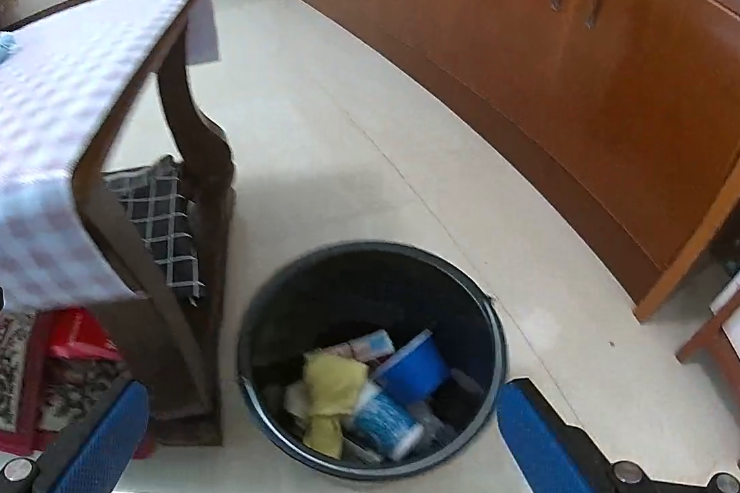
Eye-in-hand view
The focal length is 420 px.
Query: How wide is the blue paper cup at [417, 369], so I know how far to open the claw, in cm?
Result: roughly 7.4 centimeters
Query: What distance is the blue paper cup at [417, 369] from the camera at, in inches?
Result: roughly 16.9 inches
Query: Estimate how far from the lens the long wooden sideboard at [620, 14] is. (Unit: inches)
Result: roughly 18.0 inches
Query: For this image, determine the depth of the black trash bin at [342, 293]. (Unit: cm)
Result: roughly 47.1 centimeters
